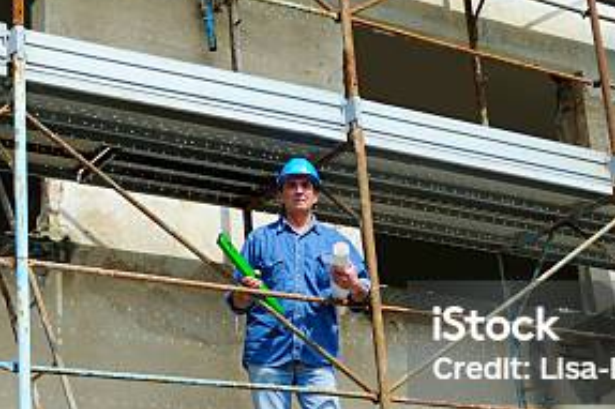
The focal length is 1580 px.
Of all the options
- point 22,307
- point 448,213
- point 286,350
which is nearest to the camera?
point 22,307

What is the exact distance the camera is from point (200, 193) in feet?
30.6

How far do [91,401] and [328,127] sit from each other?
2148 mm

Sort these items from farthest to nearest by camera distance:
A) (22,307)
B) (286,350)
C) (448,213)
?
(448,213) > (286,350) > (22,307)

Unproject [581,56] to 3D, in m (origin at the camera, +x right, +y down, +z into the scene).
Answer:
(2.12, -1.14, 12.22)

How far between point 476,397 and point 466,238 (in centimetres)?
119

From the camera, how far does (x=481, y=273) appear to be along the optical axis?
16.3m

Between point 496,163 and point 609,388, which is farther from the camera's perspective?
point 609,388

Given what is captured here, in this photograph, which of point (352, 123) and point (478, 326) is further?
point (478, 326)

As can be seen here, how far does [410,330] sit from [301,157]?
216cm

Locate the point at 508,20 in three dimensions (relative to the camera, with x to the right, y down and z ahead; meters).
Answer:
(1.52, -1.39, 11.93)

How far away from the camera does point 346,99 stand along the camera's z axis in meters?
8.63

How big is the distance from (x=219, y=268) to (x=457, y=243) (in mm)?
2187

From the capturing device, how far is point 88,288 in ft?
30.7

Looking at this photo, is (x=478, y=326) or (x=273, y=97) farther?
(x=478, y=326)

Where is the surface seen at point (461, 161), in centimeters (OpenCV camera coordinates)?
(87, -24, 898)

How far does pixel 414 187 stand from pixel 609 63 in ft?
11.7

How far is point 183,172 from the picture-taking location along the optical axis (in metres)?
9.00

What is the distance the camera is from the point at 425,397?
35.1ft

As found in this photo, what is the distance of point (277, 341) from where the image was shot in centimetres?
819

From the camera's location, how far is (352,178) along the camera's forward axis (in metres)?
9.14

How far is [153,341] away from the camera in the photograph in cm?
948

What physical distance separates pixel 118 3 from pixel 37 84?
2.52m
